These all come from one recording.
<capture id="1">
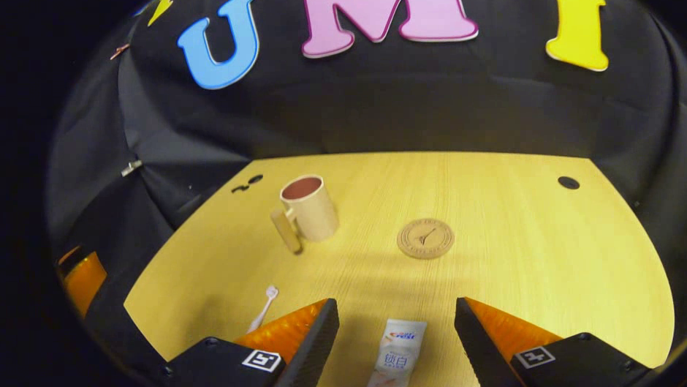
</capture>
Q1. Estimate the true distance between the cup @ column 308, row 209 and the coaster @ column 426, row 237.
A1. 19.4 cm.

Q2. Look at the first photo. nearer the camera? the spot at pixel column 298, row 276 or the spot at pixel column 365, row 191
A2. The spot at pixel column 298, row 276.

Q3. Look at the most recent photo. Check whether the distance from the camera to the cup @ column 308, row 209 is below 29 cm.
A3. Nope.

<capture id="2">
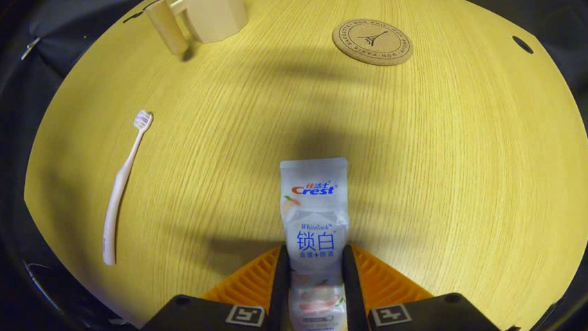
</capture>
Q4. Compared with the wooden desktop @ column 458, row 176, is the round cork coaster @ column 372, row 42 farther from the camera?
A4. Yep.

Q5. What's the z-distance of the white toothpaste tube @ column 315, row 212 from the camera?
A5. 13.2 cm.

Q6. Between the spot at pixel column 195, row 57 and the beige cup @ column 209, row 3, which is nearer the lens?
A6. The beige cup @ column 209, row 3.

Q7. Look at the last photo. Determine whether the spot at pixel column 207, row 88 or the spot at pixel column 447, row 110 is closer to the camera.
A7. The spot at pixel column 447, row 110.

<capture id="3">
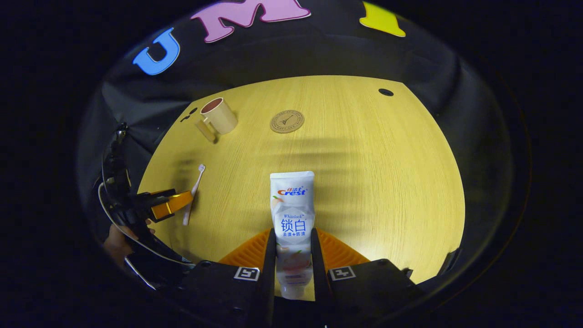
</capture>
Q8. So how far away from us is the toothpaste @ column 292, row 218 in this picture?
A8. 12.8 cm.

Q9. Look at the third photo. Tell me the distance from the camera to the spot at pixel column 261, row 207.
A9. 27.2 cm.

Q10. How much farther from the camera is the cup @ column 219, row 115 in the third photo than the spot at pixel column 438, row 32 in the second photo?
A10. 13.1 cm.

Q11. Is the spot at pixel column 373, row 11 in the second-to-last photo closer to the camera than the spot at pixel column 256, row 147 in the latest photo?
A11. Yep.

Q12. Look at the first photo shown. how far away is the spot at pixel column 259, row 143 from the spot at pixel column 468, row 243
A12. 67.8 cm.

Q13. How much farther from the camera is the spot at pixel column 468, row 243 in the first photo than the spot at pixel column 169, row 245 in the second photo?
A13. 14.5 cm.

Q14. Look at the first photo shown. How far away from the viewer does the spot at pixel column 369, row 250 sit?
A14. 36.3 cm.

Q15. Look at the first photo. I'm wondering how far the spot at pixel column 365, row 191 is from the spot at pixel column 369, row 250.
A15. 18.4 cm.

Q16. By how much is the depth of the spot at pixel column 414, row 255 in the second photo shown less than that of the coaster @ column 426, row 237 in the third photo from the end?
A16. 20.5 cm.

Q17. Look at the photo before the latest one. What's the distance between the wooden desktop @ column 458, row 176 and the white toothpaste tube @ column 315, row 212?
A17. 13.6 cm.

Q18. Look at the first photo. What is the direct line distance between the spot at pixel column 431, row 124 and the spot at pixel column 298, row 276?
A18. 47.2 cm.

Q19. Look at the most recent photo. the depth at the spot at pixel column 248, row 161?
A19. 33.5 cm.

